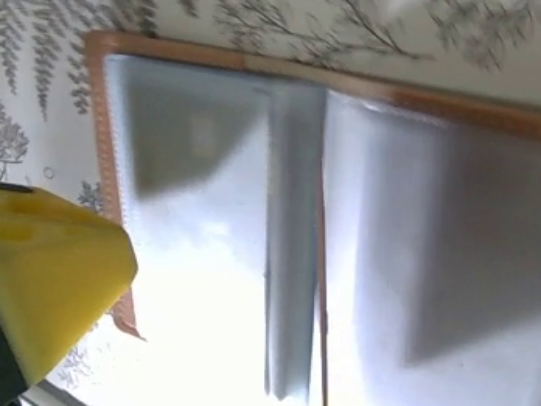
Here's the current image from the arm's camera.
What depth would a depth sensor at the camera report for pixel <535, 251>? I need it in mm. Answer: 113
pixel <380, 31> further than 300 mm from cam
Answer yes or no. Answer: No.
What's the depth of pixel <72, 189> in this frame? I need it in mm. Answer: 226
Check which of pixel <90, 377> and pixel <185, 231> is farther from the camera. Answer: pixel <90, 377>
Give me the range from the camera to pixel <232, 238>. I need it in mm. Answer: 164
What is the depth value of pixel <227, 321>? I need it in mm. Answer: 181
